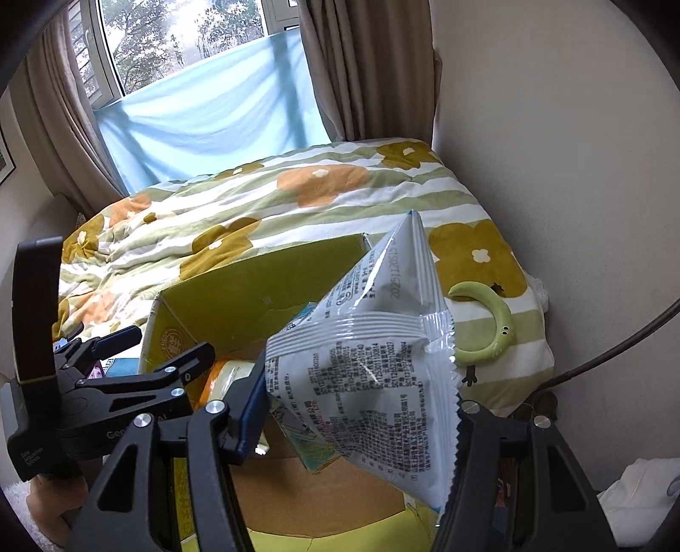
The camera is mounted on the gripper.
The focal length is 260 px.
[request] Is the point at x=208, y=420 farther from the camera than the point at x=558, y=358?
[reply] No.
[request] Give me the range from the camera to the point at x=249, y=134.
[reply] 42.9 in.
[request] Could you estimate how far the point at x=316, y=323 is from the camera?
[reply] 3.5 in.
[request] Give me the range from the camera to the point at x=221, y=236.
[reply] 28.4 in.
